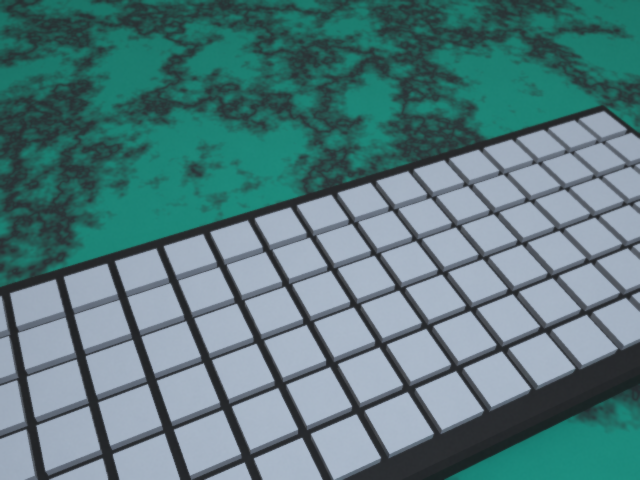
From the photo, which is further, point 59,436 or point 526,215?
point 526,215

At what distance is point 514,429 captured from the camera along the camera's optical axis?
209 millimetres

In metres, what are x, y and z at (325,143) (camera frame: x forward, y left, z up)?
(0.327, -0.003, 0.049)

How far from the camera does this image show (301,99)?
0.35m

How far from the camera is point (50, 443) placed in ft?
0.65

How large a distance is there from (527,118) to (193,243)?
7.74 inches

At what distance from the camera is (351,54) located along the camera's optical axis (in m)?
0.39

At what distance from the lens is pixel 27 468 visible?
0.629 feet

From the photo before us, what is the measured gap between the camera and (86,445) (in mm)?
197

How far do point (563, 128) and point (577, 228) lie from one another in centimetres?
6.9

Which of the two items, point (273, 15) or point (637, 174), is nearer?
point (637, 174)

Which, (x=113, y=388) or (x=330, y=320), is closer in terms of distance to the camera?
(x=113, y=388)

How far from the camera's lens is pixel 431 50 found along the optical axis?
391mm

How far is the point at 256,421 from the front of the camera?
204mm

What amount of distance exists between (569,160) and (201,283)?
0.577ft

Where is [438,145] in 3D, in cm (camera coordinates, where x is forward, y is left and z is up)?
(32.9, -6.0, 4.8)
